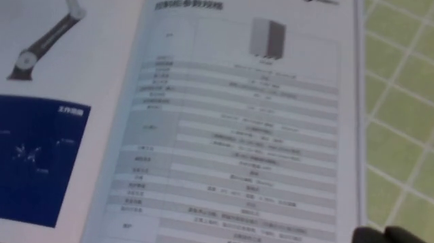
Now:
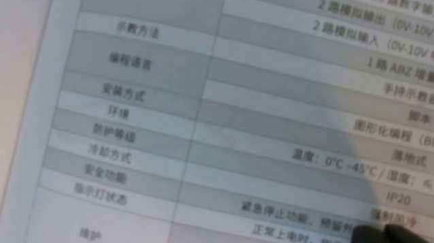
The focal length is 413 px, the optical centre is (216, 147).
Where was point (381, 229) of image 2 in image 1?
on the gripper
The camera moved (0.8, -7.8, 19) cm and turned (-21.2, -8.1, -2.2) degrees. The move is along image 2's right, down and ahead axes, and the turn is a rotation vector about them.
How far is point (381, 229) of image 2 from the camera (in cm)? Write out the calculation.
Same point in image 1: it moves with the camera, so can't triangulate
Estimated depth ≈ 11.7 cm
